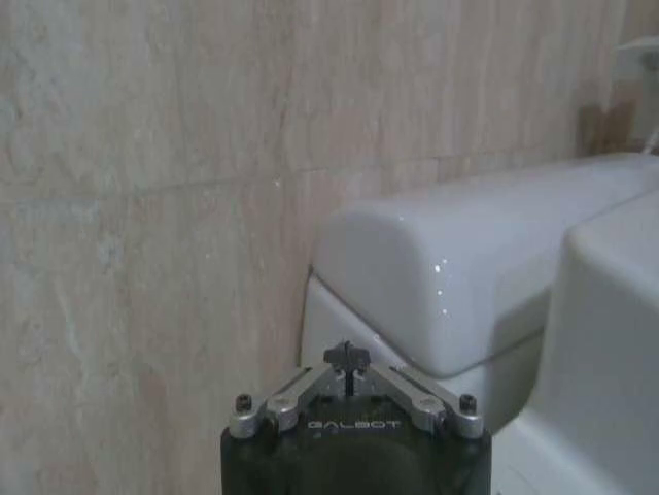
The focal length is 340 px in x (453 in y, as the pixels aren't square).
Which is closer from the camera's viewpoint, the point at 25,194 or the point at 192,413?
the point at 25,194

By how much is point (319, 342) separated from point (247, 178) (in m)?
0.125

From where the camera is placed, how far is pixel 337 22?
0.308 metres

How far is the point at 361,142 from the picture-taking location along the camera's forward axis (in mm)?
350

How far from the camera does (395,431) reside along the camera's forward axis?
4.65 inches

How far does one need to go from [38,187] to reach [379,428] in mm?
249

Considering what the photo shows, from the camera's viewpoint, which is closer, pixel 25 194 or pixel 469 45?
pixel 25 194

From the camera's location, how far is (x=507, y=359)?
0.698 ft

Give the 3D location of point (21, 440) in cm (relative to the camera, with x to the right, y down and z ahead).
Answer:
(-22.9, 10.2, 24.5)

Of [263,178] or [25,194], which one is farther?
[263,178]

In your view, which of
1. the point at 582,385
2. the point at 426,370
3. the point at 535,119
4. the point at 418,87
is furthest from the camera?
the point at 535,119

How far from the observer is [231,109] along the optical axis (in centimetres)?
27.5

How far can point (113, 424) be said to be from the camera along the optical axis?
27.6 centimetres

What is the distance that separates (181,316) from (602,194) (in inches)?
15.16

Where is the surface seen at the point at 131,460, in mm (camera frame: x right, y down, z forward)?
(-175, 134, 289)

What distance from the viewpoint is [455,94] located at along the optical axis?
0.411 m

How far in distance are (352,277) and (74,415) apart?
231mm

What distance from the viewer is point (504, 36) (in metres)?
0.437

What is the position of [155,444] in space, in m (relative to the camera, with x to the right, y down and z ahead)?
(-0.158, 0.128, 0.298)

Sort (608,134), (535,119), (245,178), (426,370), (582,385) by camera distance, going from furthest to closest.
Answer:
1. (608,134)
2. (535,119)
3. (245,178)
4. (426,370)
5. (582,385)

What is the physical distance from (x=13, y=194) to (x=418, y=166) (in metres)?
0.365

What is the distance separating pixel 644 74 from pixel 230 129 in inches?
24.41

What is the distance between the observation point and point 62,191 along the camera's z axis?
0.749 feet
